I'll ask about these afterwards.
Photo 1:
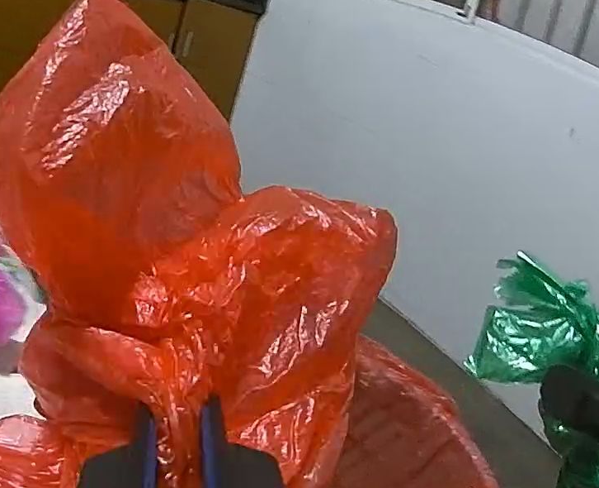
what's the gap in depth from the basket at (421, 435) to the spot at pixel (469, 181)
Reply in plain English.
Approximately 1.087m.

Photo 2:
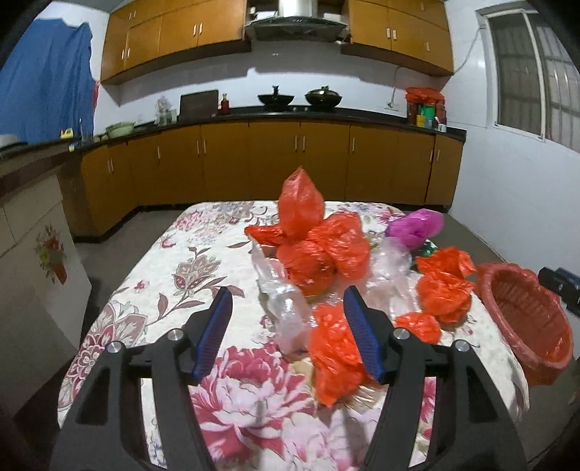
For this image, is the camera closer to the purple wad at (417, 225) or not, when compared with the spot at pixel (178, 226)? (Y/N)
Y

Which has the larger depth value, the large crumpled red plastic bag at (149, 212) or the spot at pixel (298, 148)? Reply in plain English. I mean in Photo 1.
That would be the spot at pixel (298, 148).

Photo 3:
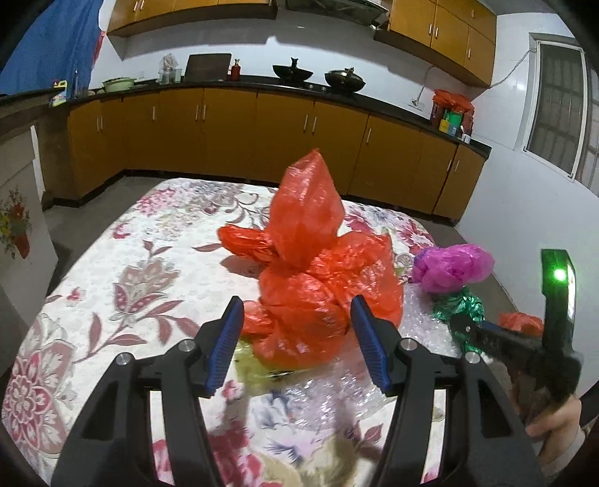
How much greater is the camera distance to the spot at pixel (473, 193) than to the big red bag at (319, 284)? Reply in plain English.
Estimated 1.430m.

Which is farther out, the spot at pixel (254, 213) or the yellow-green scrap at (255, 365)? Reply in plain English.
That's the spot at pixel (254, 213).

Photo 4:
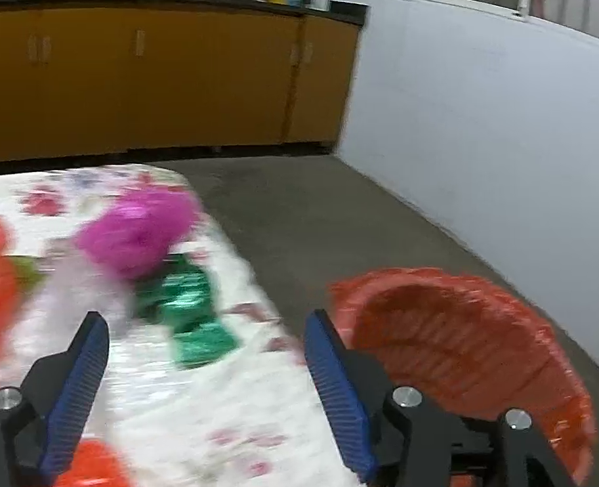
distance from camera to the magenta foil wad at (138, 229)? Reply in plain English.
0.254m from the camera.

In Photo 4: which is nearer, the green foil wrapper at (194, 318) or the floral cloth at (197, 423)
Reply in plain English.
The closer one is the floral cloth.

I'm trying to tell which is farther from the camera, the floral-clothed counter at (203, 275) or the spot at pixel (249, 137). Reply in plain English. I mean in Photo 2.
That's the spot at pixel (249, 137).

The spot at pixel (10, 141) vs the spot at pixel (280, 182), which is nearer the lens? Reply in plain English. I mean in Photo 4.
The spot at pixel (10, 141) sits closer.

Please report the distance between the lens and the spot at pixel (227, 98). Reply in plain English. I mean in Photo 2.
The spot at pixel (227, 98) sits about 1.819m away.

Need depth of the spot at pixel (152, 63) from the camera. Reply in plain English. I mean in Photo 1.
Close to 0.126m.

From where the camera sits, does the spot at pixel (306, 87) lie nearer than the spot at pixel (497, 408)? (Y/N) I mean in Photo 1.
N

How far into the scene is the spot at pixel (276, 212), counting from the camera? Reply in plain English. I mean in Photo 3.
I'd estimate 0.166m.

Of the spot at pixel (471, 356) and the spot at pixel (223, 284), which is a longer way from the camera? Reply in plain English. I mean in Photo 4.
The spot at pixel (471, 356) is farther.

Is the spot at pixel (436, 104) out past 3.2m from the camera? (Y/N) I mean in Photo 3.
N

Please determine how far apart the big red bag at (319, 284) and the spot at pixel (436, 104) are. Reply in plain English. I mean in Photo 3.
2.353m

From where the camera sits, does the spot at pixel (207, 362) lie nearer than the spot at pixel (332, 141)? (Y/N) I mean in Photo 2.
Y

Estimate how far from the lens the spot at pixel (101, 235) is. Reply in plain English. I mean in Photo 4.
It's 0.244m away.

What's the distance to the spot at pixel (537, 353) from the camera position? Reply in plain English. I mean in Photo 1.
I'd say 0.183m.

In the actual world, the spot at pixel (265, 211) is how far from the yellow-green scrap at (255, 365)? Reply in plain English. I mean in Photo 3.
Around 0.248m, point to point.

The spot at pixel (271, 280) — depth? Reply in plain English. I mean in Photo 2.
Close to 0.213m.

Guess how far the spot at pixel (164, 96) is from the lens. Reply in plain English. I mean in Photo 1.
0.124m, roughly.

